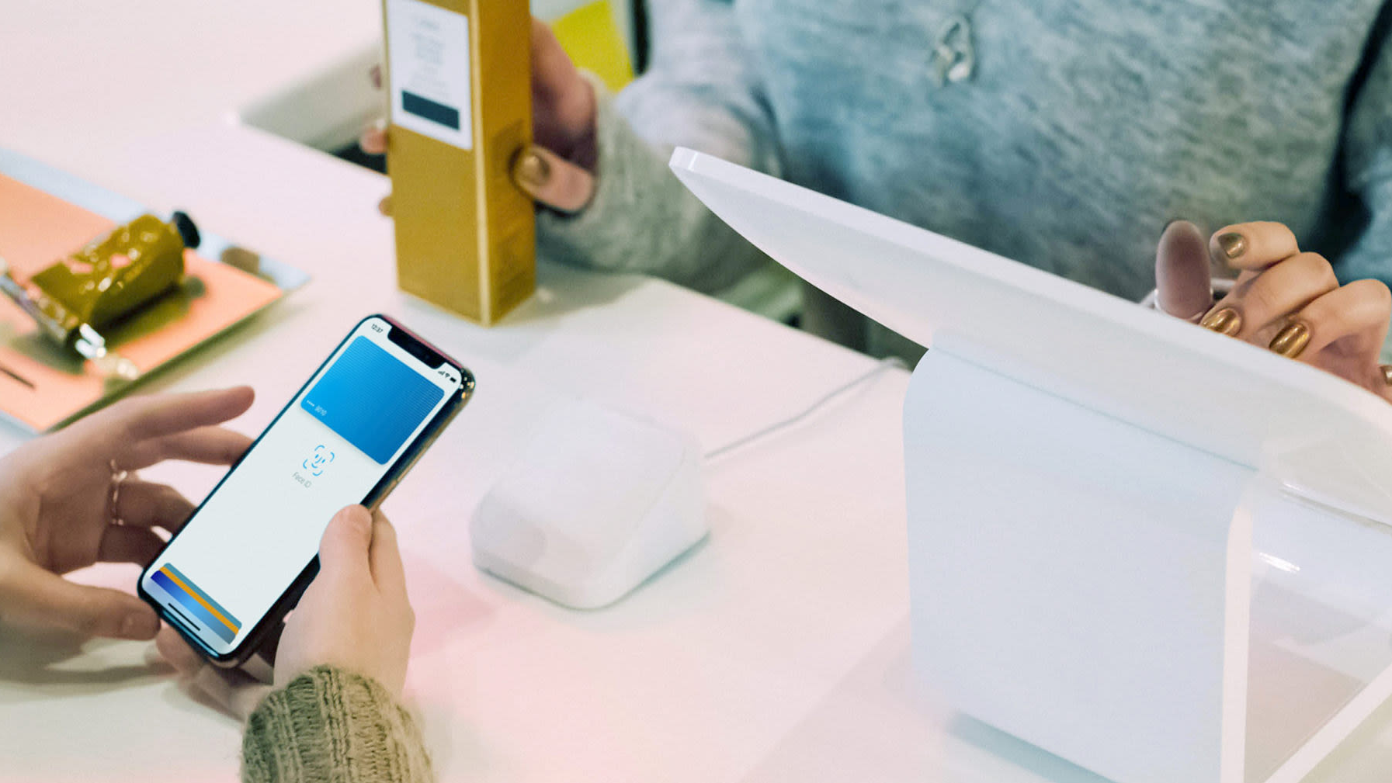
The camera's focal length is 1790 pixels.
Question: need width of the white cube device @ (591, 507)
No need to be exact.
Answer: 0.10 m.

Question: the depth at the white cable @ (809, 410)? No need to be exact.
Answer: 0.81 m.

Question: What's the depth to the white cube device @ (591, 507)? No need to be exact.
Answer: 0.71 m.

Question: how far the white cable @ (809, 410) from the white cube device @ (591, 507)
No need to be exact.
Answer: 0.15 m.

